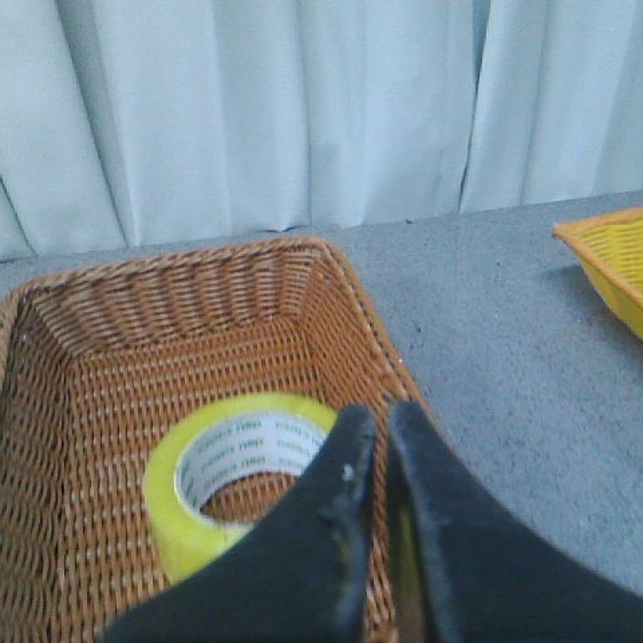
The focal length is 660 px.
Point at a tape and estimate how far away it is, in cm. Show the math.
Pixel: (233, 438)
Endpoints: (155, 539), (287, 395)
Size in the image = √((287 − 155)² + (539 − 395)²) = 195 px
Real size ≈ 10.4 cm
Depth = focal length × real size / size in the image = 660 × 10.4 / 195 = 35.2 cm
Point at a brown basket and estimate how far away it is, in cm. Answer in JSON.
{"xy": [102, 354], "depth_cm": 49.2}
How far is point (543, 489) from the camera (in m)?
0.418
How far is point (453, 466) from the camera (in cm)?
8.7
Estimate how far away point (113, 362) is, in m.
0.484
